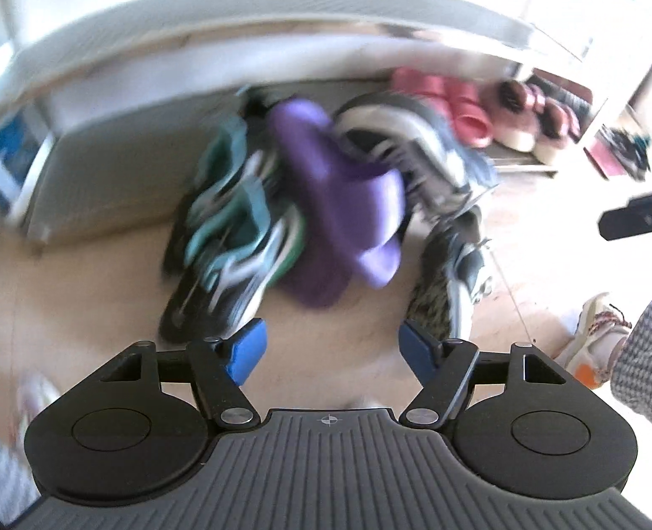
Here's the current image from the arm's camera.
The front-to-back separation from the point at (x=284, y=128) back to the point at (x=113, y=235) is 109 mm.
The actual distance between the point at (x=299, y=117) and the point at (x=284, y=128) is close to 31 mm.
Of the point at (x=245, y=33) and the point at (x=459, y=70), the shallower in depth is the point at (x=245, y=33).
The point at (x=332, y=146) lies at roughly 368 mm from the camera.
Between the point at (x=113, y=235) and the point at (x=200, y=198), the distance is 263 mm.
The image puts the point at (x=200, y=198) at a depth of 326 mm.
The 3D distance between the point at (x=459, y=70) and the point at (x=332, y=146) comes to 596 mm.
